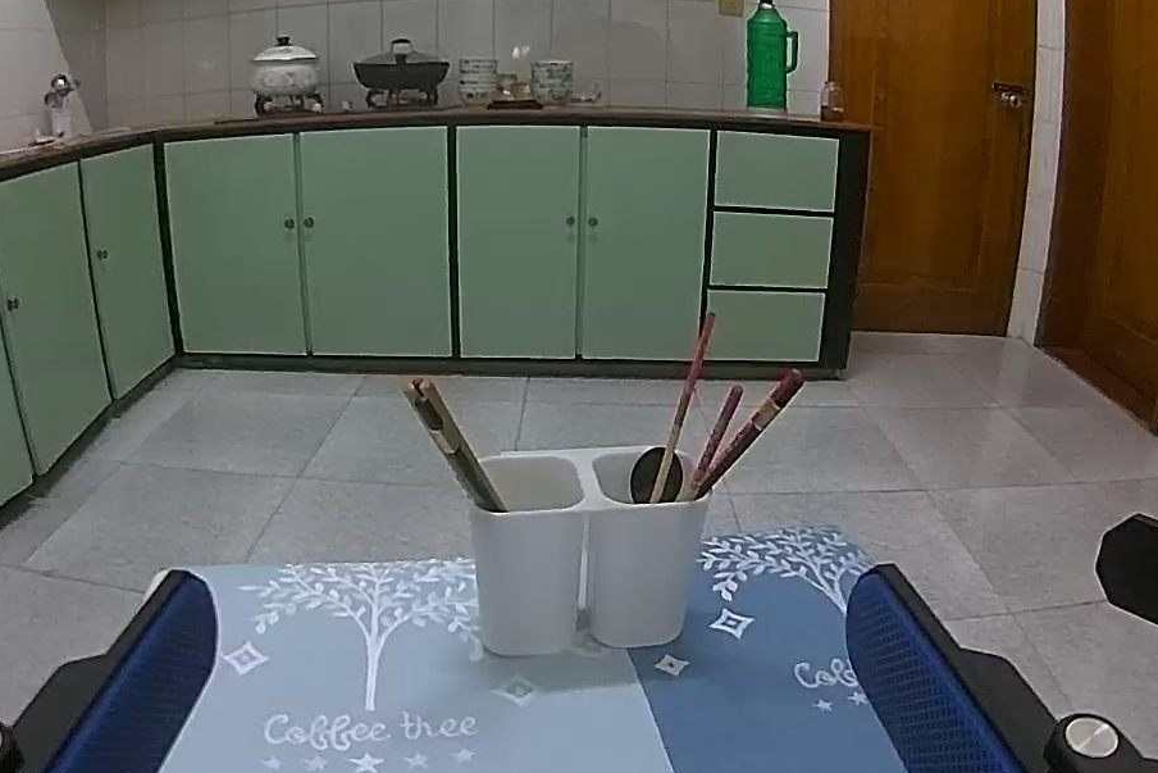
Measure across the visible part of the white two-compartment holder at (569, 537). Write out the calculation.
Physical span ≈ 14.2 cm
Edge pixels: (475, 558), (699, 539)
Apparent span = √((699 - 475)² + (558 - 539)²) = 225 px
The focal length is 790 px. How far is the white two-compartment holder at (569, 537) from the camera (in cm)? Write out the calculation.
Distance from the camera = focal length × physical span / apparent span = 790 × 14.2 / 225 = 49.9 cm
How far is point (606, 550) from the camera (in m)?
0.48
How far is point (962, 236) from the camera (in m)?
2.68
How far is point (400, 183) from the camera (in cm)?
220.7
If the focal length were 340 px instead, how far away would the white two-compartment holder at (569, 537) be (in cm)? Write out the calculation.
Distance from the camera = focal length × physical span / apparent span = 340 × 14.2 / 225 = 21.5 cm
